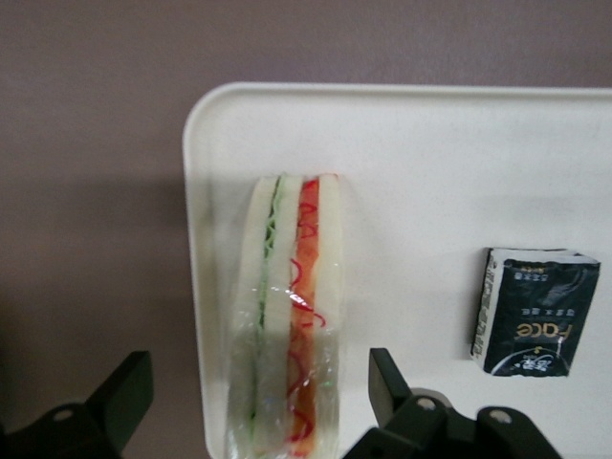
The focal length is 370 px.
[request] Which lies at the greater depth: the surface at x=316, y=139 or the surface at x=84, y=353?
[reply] The surface at x=84, y=353
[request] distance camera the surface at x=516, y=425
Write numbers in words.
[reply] Nine centimetres
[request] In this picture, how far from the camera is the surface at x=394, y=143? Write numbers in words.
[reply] Twenty-one centimetres
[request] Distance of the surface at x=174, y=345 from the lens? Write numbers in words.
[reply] Twenty-five centimetres
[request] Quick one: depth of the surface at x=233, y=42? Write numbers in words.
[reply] Twenty centimetres
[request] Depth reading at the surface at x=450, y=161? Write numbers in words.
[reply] Twenty-two centimetres
